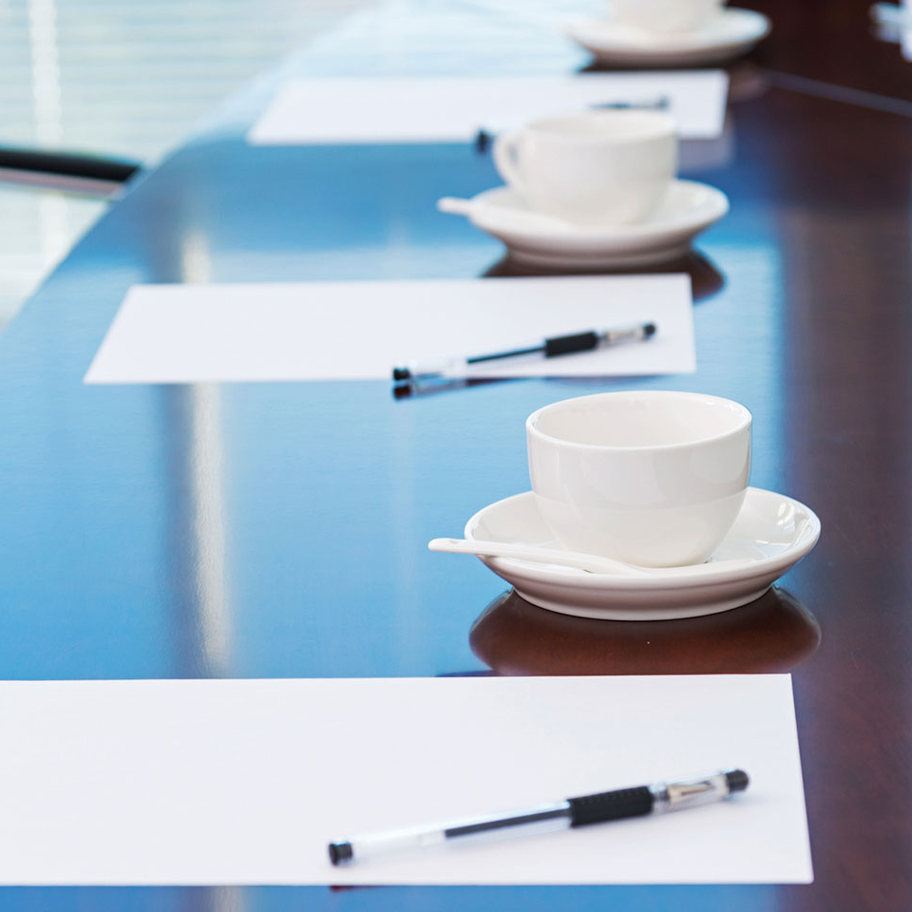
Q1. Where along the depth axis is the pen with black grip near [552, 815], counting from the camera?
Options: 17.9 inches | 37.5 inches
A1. 37.5 inches

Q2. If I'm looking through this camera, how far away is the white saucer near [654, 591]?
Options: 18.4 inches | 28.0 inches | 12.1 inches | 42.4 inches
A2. 42.4 inches

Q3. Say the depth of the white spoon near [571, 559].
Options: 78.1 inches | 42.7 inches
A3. 42.7 inches

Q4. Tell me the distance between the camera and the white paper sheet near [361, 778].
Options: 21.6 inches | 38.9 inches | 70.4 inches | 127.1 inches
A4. 38.9 inches

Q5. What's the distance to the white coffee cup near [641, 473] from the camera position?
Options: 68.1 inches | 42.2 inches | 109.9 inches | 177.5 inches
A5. 42.2 inches

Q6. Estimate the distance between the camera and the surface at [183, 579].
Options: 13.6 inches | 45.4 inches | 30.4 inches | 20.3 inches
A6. 45.4 inches

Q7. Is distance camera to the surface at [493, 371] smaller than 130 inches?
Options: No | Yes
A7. Yes

